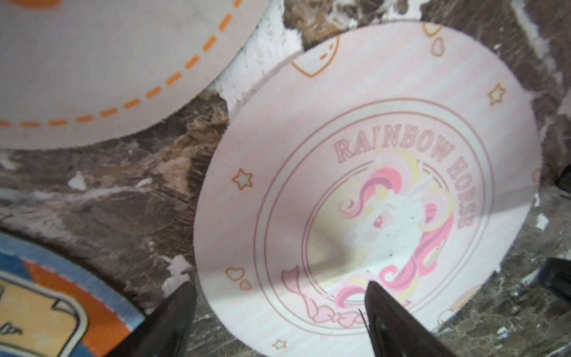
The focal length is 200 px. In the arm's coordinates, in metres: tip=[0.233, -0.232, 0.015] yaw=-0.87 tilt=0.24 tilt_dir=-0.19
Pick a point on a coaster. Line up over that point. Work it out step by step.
Coaster: at (339, 155)
Where the gripper would land: (279, 281)
Gap right in the image ≈ 0.026 m
Gap up in the image ≈ 0.059 m
Image right, in the arm's axes = (cos(yaw), sin(yaw)) = (cos(-0.87), sin(-0.87)) = (0.645, -0.764)
Image up, in the arm's axes = (-sin(yaw), cos(yaw)) = (0.764, 0.645)
Move = gap right * image right + gap up * image up = 0.026 * (0.645, -0.764) + 0.059 * (0.764, 0.645) = (0.062, 0.018) m
Goal = tip + move = (0.233, -0.232) + (0.062, 0.018) = (0.295, -0.214) m
Length of the move = sqrt(0.062^2 + 0.018^2) = 0.065 m
Lined up to begin with (within 0.02 m)? 0.065 >= 0.02, so no
